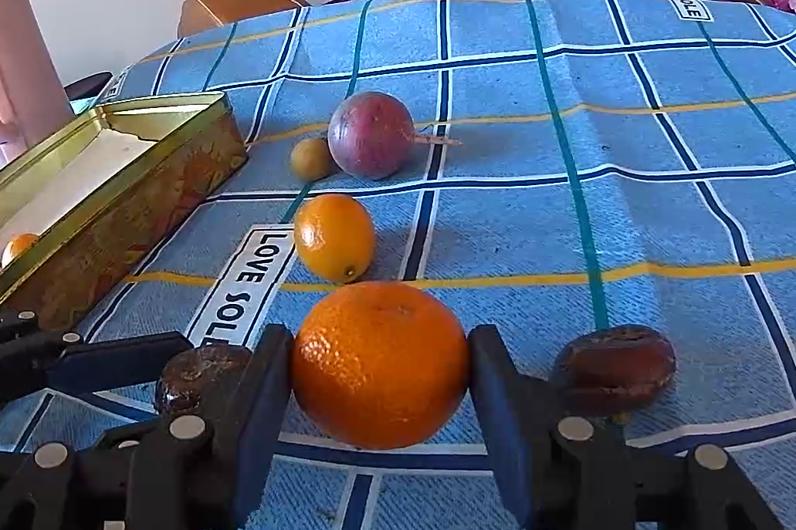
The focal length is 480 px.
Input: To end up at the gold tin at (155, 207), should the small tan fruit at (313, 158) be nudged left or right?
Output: Left
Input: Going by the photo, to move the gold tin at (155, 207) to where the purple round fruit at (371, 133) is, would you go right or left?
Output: Right
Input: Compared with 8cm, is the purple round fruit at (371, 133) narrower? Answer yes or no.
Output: Yes
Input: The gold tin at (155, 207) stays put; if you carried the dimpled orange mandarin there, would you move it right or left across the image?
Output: Left
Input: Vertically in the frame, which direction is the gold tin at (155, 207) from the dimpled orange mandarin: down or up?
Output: Up
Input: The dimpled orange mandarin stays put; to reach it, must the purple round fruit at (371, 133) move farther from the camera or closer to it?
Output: Closer
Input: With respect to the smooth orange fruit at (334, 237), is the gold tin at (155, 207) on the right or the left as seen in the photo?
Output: Left
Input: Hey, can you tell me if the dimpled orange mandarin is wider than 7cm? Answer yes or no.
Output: No
